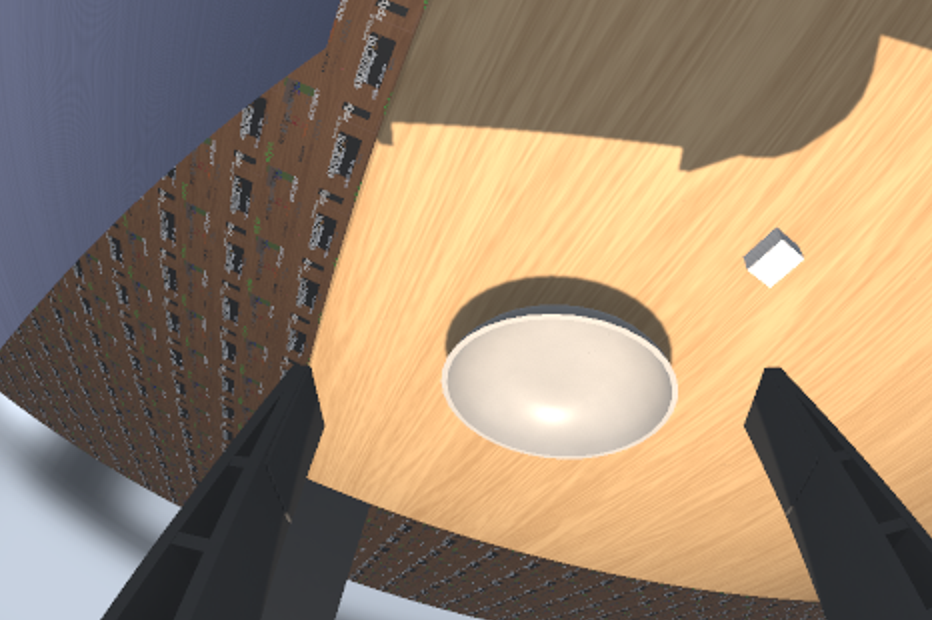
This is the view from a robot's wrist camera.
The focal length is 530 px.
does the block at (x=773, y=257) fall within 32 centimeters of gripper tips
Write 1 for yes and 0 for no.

1

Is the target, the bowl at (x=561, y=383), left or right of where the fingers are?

right

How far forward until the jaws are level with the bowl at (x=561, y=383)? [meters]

about 0.149 meters

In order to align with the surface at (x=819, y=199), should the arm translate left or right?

right

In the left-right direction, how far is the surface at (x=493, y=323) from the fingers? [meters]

0.012 meters left

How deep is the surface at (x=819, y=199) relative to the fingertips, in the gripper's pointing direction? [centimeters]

about 11.1 centimeters

